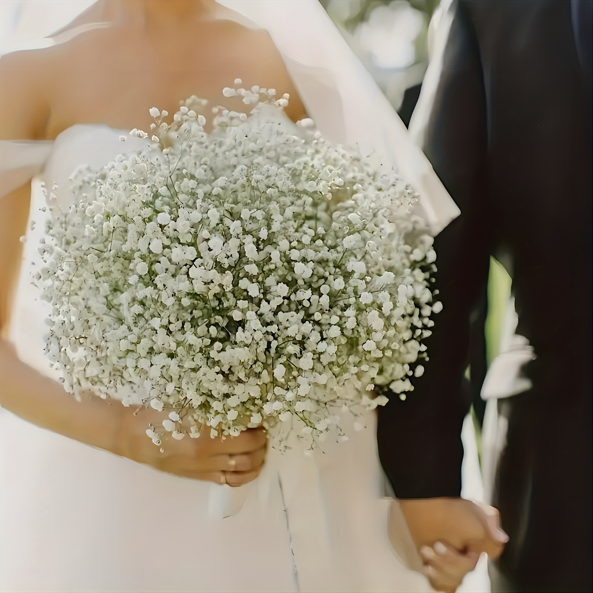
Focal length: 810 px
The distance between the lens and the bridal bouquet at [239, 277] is 66.8 cm.
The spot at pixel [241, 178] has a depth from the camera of 67.5 cm.
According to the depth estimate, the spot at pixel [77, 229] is 68.6 cm from the camera.
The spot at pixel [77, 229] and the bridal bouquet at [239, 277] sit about 14.5 cm from each other.
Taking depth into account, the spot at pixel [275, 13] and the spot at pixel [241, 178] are 19.1 cm apart.
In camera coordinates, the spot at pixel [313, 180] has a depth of 69.4 cm.
